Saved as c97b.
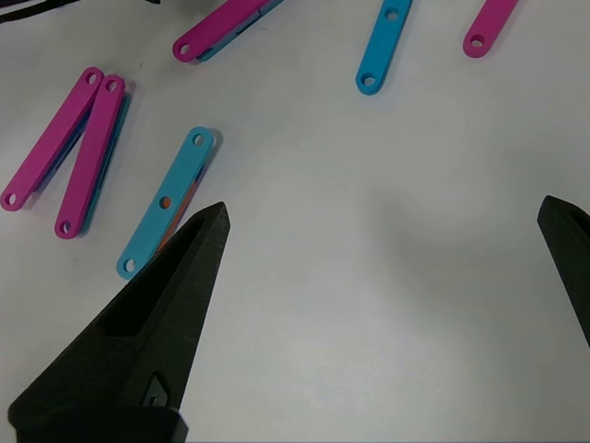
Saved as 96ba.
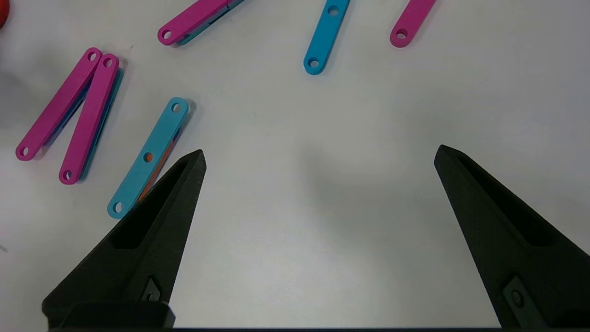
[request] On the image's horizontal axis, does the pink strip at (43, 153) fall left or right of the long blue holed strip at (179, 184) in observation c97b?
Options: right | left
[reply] left
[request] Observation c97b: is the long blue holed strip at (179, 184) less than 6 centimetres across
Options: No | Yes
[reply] Yes
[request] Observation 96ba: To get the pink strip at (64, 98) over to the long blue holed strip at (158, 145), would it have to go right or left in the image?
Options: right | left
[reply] right
